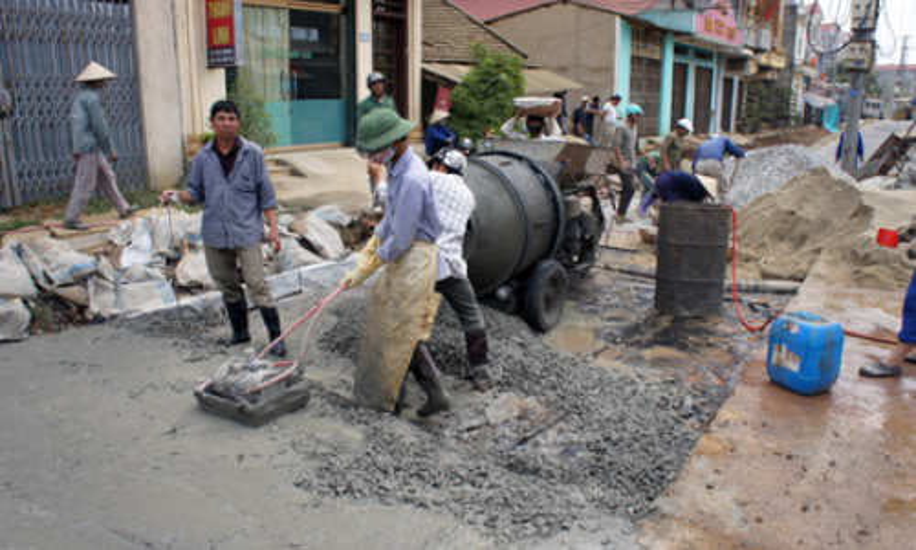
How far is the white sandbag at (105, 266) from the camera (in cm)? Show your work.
Opposite edges: (98, 253), (115, 282)
Real span ≈ 28.8 cm
Span in the image = √((115 − 98)² + (282 − 253)²) = 34 px
Focal length ≈ 740 px
Depth = focal length × real span ÷ span in the image = 740 × 28.8 ÷ 34 = 626.8 cm
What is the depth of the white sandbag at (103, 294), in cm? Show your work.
Opposite edges: (101, 278), (101, 317)
Real span ≈ 32.5 cm
Span in the image = 317 − 278 = 39 px
Depth = focal length × real span ÷ span in the image = 740 × 32.5 ÷ 39 = 616.7 cm
